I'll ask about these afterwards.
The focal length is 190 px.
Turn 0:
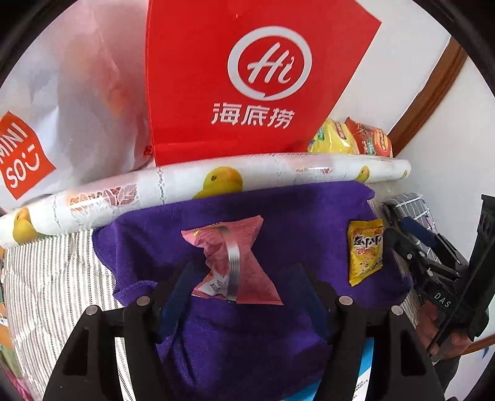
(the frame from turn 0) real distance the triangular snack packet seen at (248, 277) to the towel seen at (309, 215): 14 cm
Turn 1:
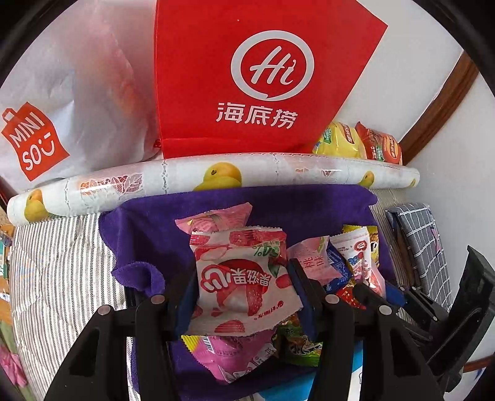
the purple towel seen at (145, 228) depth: 18 cm
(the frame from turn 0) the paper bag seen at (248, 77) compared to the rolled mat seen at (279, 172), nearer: the paper bag
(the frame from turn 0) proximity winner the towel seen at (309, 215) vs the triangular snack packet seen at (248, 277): the triangular snack packet
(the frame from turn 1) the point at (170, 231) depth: 19 cm
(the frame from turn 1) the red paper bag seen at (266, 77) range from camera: 15 cm
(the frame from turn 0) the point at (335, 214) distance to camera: 26 cm
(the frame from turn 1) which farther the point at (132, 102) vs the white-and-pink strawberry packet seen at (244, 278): the point at (132, 102)
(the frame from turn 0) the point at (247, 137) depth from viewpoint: 22 cm
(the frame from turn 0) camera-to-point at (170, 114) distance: 16 cm
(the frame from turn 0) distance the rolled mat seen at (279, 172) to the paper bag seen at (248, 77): 11 cm
